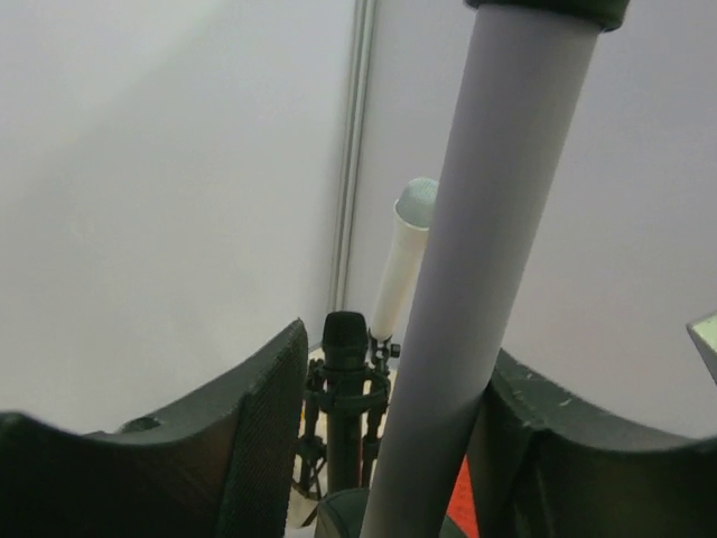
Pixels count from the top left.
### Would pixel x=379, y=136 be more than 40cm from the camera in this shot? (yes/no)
Yes.

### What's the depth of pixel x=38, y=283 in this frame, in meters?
0.572m.

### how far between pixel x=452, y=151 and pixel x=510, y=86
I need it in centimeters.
1.4cm.

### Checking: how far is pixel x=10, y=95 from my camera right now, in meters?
0.506m.

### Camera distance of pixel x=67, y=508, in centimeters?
3.8cm.

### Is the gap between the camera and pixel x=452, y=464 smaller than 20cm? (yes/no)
Yes.

